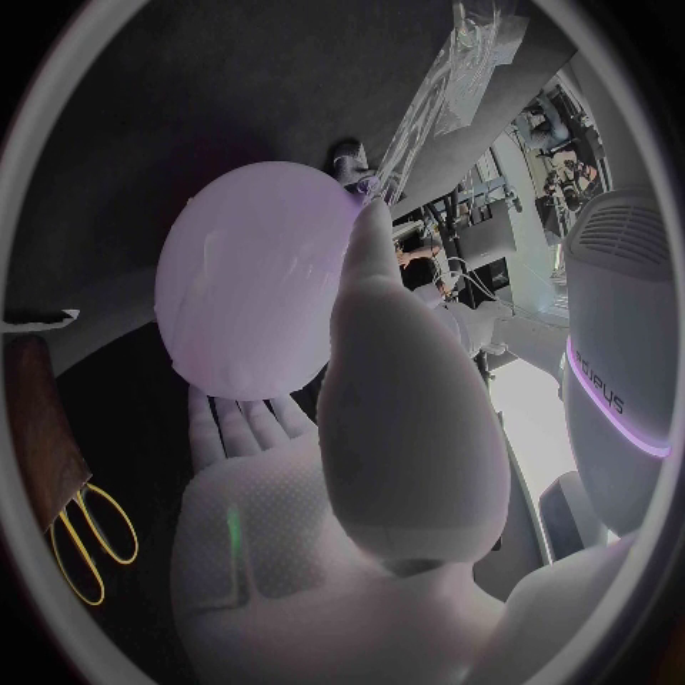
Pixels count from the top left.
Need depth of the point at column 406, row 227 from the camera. Roughly 1.308 m.
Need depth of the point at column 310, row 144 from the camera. Roughly 0.129 m.
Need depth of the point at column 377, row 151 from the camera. Roughly 0.178 m.
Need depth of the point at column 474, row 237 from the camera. Roughly 1.117 m.
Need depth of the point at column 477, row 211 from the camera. Roughly 1.078 m.
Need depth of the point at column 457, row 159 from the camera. Roughly 0.265 m.
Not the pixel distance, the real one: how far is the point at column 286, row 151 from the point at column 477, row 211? Looks like 1.573 m.
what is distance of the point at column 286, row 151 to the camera It's roughly 0.124 m from the lens.
